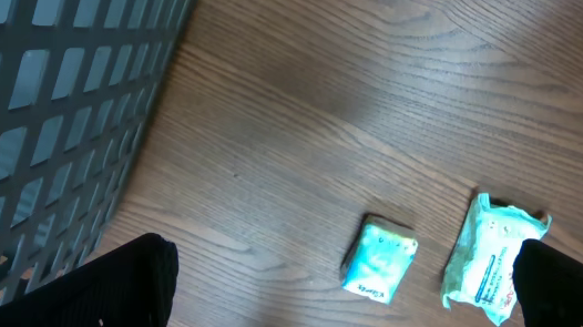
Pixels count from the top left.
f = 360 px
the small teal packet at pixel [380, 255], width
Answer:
about 0.055 m
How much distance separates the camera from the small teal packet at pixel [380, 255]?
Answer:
about 0.338 m
